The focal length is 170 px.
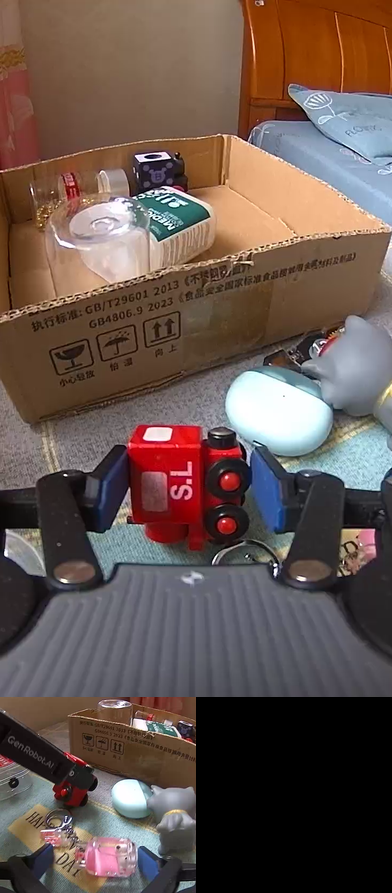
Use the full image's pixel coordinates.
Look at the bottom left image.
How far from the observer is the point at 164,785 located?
8.90 inches

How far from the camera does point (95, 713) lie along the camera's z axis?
11.80 inches

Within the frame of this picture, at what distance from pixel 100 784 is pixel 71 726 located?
10.2 cm

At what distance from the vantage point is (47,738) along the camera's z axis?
0.357 metres

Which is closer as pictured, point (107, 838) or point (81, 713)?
point (107, 838)

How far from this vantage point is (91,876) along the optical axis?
0.454 feet

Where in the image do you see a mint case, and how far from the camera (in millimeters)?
(130, 799), 189 millimeters

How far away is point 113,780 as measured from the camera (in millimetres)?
252

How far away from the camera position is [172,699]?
0.834m

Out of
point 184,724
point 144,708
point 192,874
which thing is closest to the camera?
point 192,874

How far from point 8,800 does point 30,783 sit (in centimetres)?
4.1

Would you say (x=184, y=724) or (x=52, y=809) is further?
(x=184, y=724)

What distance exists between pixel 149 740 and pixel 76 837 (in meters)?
0.144

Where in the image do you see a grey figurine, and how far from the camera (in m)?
[174,815], 0.140 m

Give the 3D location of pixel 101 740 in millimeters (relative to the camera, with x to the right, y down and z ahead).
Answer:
(5, -77, 242)

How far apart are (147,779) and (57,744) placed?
187 millimetres

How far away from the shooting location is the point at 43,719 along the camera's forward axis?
1.403ft

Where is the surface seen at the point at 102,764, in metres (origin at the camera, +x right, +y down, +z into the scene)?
(0.007, -0.046, 0.265)

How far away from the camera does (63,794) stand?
183mm

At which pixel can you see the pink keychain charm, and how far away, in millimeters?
(110, 857), 121 millimeters
